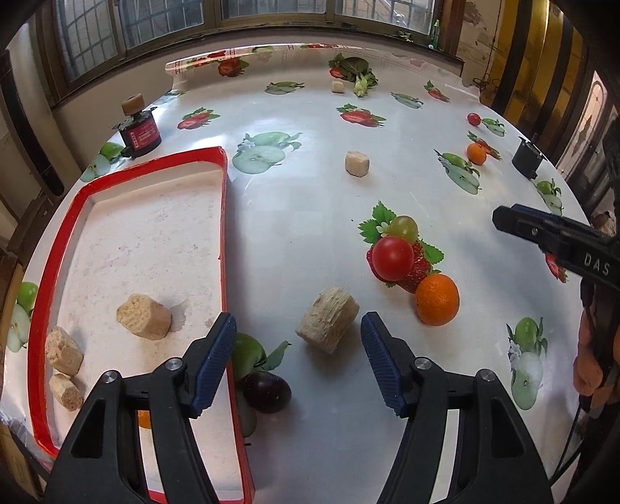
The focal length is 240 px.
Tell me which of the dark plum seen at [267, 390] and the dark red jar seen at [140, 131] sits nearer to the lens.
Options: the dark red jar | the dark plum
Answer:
the dark plum
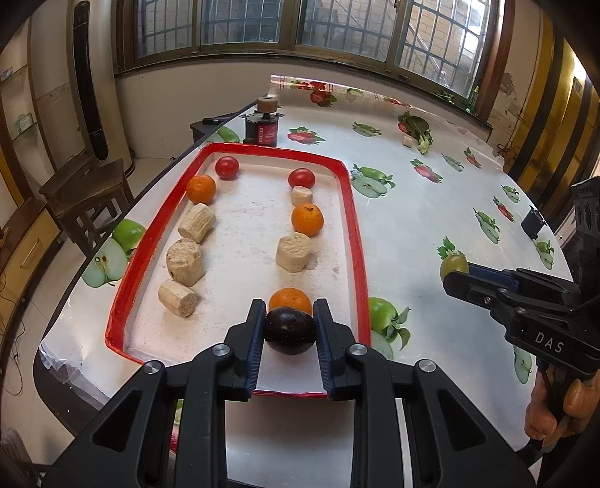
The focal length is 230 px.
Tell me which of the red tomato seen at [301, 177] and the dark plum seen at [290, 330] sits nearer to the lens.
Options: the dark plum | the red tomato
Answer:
the dark plum
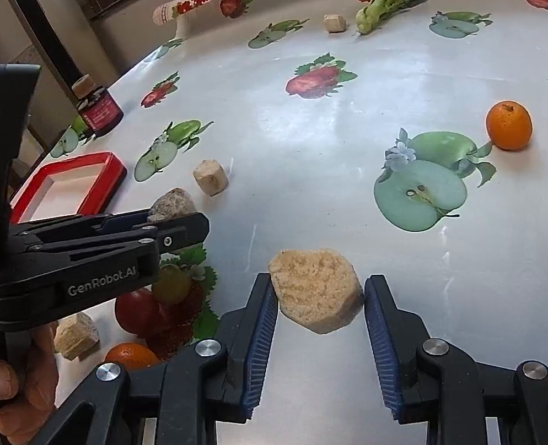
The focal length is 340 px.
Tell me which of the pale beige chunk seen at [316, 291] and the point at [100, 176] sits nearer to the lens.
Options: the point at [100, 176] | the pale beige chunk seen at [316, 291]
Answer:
the pale beige chunk seen at [316, 291]
